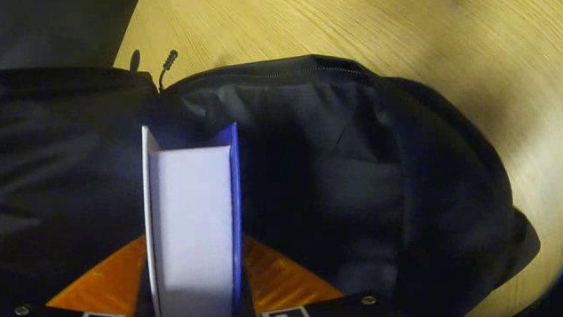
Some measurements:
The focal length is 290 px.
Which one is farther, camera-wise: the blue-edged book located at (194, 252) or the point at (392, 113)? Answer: the point at (392, 113)
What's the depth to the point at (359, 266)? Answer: 15.4 cm
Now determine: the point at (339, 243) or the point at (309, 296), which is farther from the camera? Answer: the point at (339, 243)
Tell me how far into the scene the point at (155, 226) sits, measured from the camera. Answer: 10.1 cm
